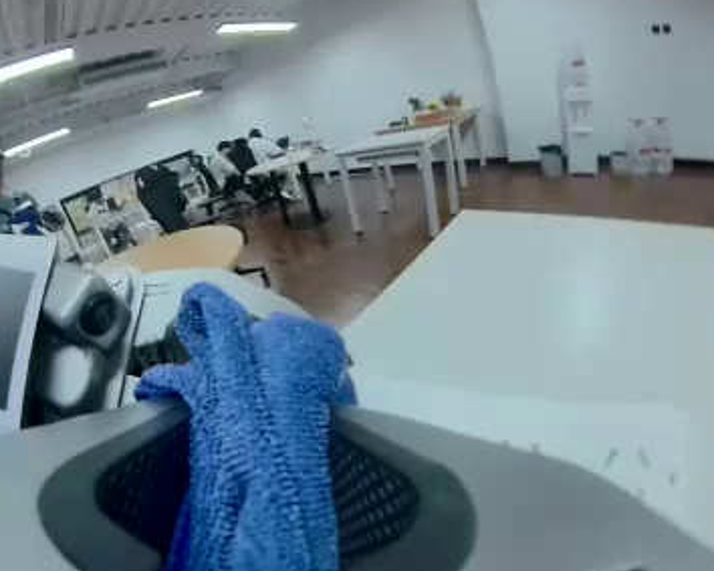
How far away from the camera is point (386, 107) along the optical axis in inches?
152.89

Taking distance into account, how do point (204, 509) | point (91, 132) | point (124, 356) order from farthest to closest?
point (91, 132) > point (124, 356) > point (204, 509)

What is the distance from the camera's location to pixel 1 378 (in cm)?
5.1

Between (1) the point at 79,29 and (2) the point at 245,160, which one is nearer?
(1) the point at 79,29

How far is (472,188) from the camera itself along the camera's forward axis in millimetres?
3194

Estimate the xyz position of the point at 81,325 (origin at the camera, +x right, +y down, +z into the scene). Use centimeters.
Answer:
(-9.4, 1.8, 7.9)

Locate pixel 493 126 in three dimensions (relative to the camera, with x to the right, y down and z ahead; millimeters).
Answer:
(1740, -1821, 3438)

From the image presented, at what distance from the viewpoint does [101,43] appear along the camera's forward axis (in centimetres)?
189.3

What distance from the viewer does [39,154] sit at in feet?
9.226

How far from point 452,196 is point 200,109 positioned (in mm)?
4333

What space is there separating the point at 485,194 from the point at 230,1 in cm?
378.5

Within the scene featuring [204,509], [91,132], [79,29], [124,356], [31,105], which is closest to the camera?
[204,509]

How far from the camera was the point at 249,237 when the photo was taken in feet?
10.978

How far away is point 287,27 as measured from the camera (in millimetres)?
3294

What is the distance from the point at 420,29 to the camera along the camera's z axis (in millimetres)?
3089

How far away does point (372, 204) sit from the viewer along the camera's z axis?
345.8cm

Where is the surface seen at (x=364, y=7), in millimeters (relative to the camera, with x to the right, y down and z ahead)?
(364, -3605, 3147)

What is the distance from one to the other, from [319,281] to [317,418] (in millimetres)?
2192

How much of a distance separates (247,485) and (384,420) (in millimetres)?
41

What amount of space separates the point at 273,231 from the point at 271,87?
9.772 ft

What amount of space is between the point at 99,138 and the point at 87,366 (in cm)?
568.7

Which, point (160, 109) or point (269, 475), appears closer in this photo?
point (269, 475)

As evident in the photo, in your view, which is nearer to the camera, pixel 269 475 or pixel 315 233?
pixel 269 475
